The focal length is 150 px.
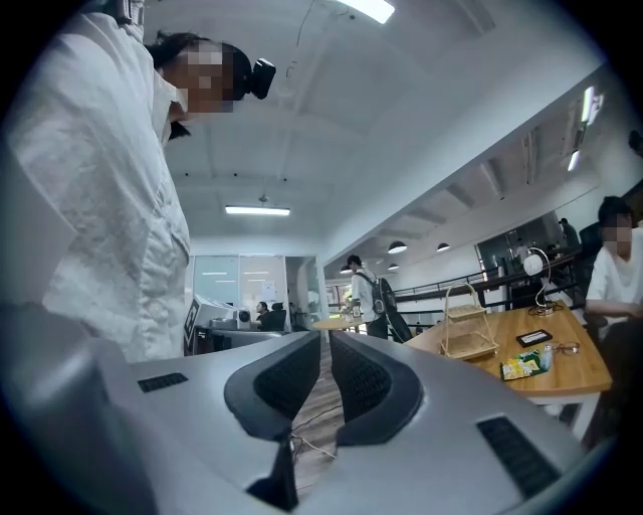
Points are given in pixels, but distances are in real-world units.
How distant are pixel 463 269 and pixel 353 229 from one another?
5.46 meters

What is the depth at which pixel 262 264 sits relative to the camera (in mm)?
3649

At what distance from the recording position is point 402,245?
3.83 m

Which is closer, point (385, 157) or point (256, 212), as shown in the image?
point (385, 157)

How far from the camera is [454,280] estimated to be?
5.12 m

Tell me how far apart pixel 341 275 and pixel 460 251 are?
16.998ft

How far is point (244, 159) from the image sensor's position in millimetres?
2451

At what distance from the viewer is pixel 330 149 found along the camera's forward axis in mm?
2572

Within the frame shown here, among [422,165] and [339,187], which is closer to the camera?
[422,165]

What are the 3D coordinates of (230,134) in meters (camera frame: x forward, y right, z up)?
(1.918, -1.532, 2.076)

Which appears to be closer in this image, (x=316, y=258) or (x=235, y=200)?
(x=235, y=200)

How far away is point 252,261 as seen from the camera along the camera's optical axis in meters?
3.57

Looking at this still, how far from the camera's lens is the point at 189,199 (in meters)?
2.89

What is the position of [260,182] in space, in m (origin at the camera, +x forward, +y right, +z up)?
(3.036, -1.347, 1.660)

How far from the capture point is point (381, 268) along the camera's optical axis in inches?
277.54

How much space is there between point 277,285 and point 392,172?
3341 mm

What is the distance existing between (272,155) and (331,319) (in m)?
3.21
